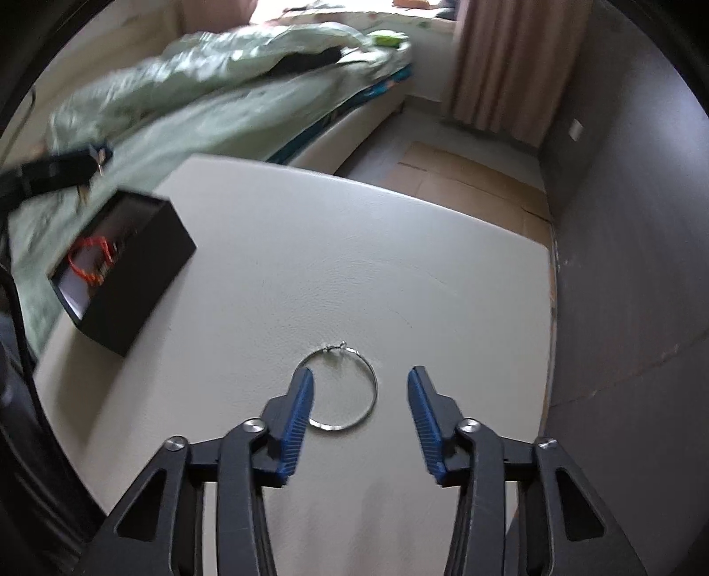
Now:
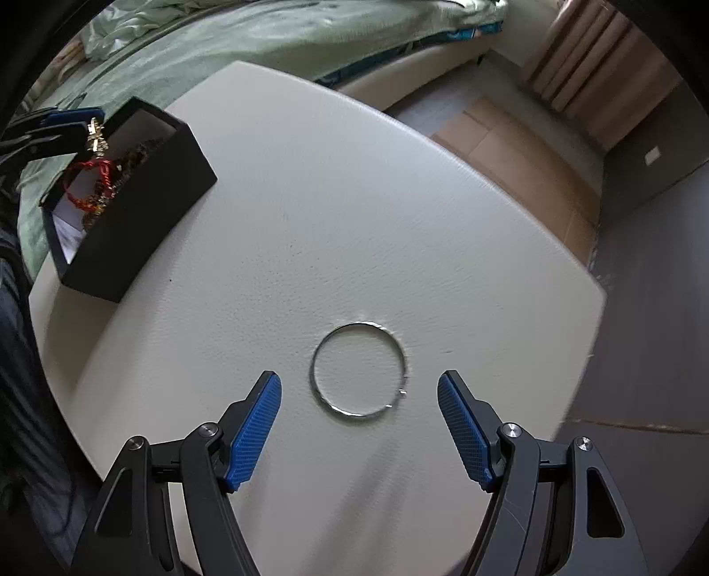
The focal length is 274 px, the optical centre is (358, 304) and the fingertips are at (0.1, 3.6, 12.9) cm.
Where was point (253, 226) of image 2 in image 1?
[232, 273]
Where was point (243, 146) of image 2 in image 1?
[214, 219]
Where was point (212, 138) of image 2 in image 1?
[185, 220]
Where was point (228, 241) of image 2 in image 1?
[213, 289]
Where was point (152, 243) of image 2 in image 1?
[149, 302]
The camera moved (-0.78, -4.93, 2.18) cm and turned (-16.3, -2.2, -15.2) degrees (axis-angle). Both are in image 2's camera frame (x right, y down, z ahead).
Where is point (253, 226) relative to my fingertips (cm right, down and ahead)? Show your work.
Match in image 1: (232, 273)
Lens distortion: small
With the camera's turn undone = (232, 273) rotated by (16.3, 2.2, 15.2) degrees = (257, 157)
Disparity in y = 157 - 226 = -69 px
Pixels from centre = 157 - 304 = -147 px
Depth = (focal length * move down - pixels from centre * move ahead) / disparity = (274 * (-4.93) - (-147) * 2.18) / (-69) = (-1350.82 - (-320.46)) / (-69) = -1030.36 / (-69) = 14.9 cm
Right of the camera ≈ -6.2 cm
Down from the camera ≈ -4.7 cm
From the fingertips = (right, down, depth) - fingertips = (-6.2, -4.7, 14.9) - (0.1, 3.6, 12.9) = (-6.3, -8.3, 2.0) cm
If I closed now, would that point be between the fingertips? no
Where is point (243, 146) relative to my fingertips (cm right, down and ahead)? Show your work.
Match in image 1: (214, 219)
Lens distortion: too large to triangulate
Depth ≈ 16.5 cm
Right of the camera ≈ -8.5 cm
Down from the camera ≈ -11.7 cm
From the fingertips = (right, down, depth) - fingertips = (-8.5, -11.7, 16.5) - (0.1, 3.6, 12.9) = (-8.6, -15.3, 3.6) cm
If I closed now, would that point be between the fingertips? no
